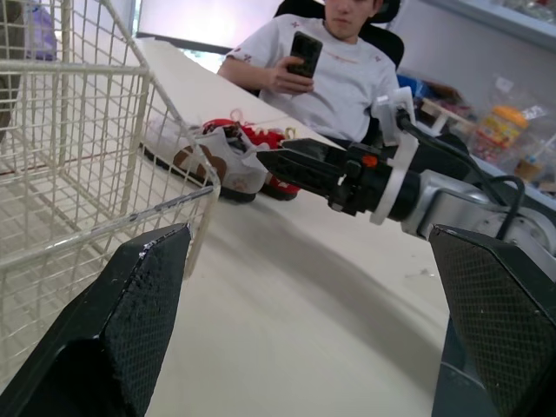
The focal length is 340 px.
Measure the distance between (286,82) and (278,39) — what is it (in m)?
0.224

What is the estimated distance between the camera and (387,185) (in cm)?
29.6

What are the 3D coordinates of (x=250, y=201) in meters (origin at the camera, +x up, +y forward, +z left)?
(0.007, 0.387, 0.033)

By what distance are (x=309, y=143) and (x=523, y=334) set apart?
0.301 metres

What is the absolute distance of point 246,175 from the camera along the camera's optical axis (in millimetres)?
375

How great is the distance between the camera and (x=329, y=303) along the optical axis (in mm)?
298

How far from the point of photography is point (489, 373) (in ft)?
0.237

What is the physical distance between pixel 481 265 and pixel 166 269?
72mm

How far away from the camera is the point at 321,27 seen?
3.512 ft

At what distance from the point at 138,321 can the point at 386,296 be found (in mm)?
302

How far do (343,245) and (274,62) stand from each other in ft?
2.745

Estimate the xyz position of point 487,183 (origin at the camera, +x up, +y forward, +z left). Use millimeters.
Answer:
(22, 298, -182)

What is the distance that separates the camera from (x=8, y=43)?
0.705ft

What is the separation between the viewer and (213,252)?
0.980 ft

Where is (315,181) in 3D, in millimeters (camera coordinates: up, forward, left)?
(25, 319, -33)

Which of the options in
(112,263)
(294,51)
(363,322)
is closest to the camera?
(112,263)

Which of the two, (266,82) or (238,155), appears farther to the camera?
(266,82)

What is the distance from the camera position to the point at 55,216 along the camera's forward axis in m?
0.255

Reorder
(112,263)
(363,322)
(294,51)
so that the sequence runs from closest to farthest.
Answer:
(112,263) < (363,322) < (294,51)

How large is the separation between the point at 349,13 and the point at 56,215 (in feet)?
3.414

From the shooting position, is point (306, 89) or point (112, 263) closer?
point (112, 263)

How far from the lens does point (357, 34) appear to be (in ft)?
3.686

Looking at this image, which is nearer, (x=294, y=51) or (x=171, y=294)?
(x=171, y=294)
